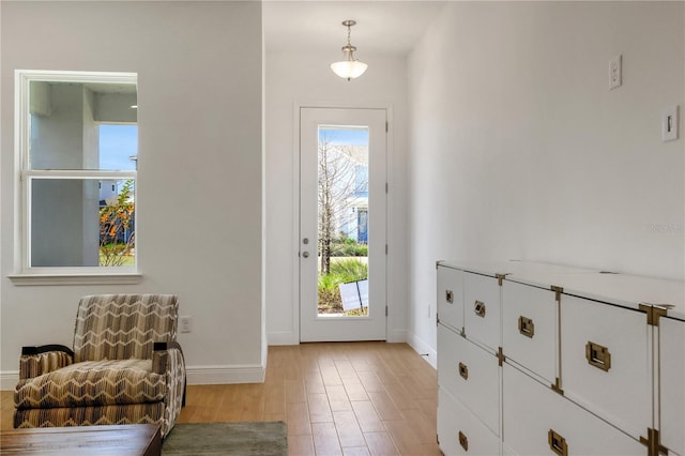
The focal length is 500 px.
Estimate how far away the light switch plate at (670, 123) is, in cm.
167.2
